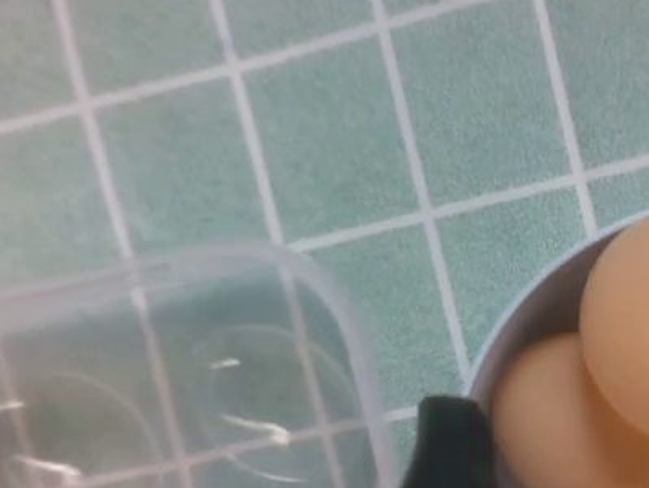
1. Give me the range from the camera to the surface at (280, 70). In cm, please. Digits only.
24.6
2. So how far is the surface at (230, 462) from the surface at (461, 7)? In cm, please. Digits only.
12.6
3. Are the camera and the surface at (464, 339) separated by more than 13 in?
no
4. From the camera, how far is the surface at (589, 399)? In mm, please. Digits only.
195
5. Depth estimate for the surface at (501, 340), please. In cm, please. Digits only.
20.3
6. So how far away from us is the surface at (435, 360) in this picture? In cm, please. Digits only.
24.1
